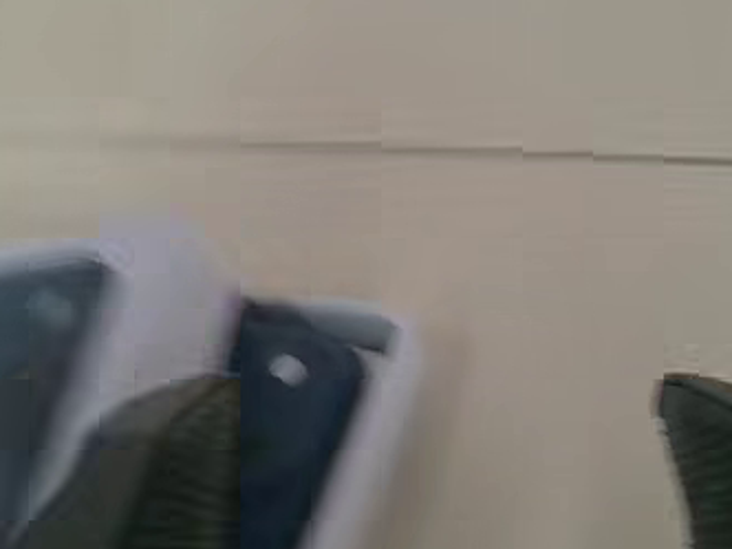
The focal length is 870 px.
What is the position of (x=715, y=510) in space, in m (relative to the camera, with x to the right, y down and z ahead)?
(0.035, 0.024, 0.086)

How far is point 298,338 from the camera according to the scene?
15.2cm

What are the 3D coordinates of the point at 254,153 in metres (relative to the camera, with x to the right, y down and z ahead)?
(-0.030, -0.032, 0.237)

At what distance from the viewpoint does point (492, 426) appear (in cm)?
15.3

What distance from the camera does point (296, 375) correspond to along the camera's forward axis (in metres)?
0.146

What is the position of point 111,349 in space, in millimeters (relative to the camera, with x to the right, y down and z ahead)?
(-41, 12, 139)

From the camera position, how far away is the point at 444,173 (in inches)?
8.22

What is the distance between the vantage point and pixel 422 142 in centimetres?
21.9

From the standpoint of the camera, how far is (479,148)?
21.0cm

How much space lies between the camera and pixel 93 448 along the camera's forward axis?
0.239 ft

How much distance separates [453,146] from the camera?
0.215 metres

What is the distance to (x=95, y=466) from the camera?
0.070 metres
